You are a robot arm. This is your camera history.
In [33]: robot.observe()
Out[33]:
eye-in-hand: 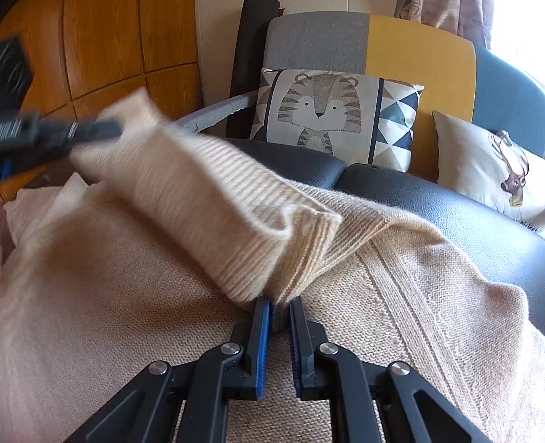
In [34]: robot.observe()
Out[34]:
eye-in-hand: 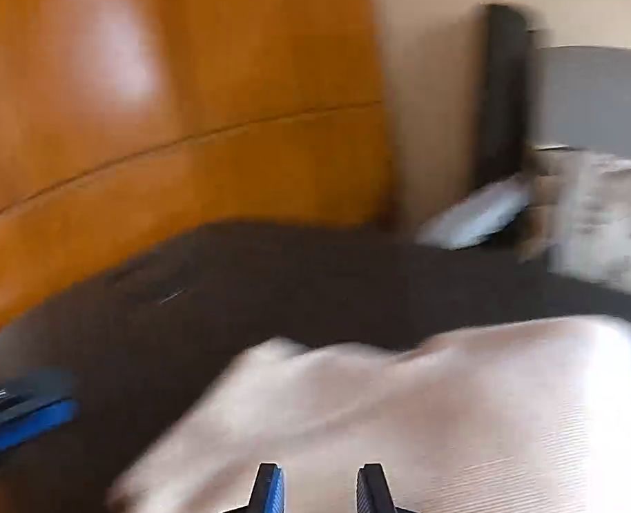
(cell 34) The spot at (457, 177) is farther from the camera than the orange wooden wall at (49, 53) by 69.4 cm.
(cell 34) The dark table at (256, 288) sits 48.1 cm from the camera.
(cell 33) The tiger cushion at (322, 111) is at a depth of 61.1 cm.
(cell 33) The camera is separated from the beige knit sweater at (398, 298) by 12.4 cm.
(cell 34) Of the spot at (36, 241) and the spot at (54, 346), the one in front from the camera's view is the spot at (54, 346).
